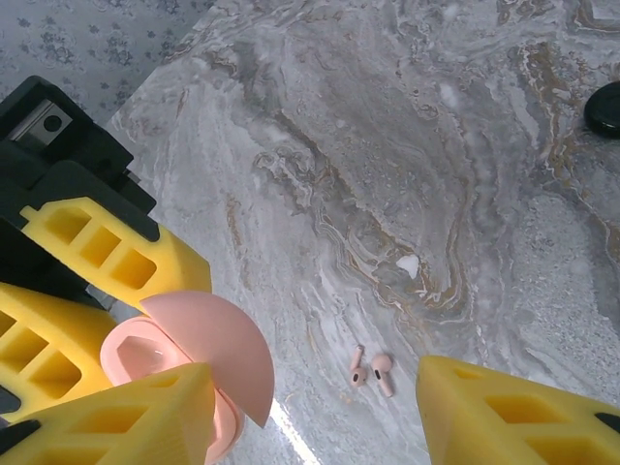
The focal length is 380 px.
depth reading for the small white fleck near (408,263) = 33.7 cm.
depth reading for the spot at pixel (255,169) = 44.8 cm.
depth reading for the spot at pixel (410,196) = 35.9 cm.
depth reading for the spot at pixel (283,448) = 32.5 cm.
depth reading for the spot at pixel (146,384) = 7.8 cm.
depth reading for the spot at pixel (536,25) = 36.7 cm.
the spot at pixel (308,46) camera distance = 48.5 cm.
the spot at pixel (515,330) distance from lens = 28.7 cm.
